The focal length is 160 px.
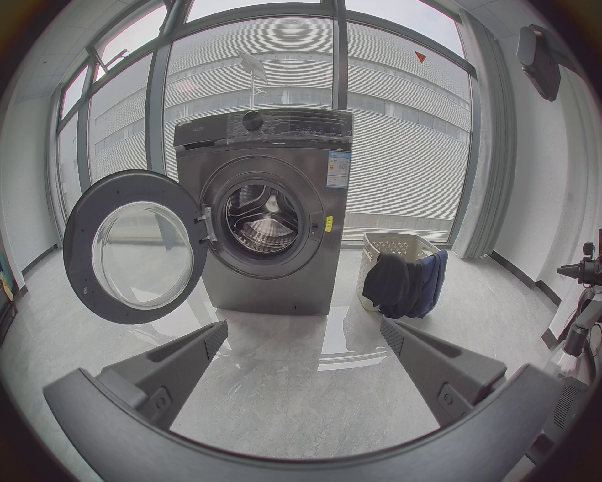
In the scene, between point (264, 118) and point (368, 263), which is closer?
point (264, 118)

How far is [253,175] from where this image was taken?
483 mm

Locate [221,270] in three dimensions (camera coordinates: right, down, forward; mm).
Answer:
(-330, 124, 636)

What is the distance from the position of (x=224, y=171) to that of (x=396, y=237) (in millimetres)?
901

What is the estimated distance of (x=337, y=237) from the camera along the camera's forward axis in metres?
0.56

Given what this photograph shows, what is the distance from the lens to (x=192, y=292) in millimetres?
840

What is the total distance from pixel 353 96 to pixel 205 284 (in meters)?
1.55

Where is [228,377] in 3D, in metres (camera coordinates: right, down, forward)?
(-0.267, 0.508, 0.462)

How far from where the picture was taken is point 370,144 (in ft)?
3.59

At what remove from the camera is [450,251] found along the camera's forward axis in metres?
1.40

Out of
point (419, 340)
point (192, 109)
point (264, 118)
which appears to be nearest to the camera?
point (419, 340)

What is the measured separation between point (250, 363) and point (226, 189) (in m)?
0.65

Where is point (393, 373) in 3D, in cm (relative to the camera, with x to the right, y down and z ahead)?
(36.5, 52.2, 47.0)

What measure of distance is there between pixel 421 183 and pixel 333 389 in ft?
5.38

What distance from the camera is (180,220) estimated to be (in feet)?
1.42

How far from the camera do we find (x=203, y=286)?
0.90 metres

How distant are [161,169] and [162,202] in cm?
116.4

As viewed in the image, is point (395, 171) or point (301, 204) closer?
point (301, 204)

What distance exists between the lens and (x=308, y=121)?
0.40 m

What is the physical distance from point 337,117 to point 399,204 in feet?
3.95

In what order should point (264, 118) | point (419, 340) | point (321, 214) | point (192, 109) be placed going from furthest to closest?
point (192, 109)
point (321, 214)
point (264, 118)
point (419, 340)

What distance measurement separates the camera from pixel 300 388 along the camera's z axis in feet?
1.47

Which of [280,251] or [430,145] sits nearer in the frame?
[280,251]
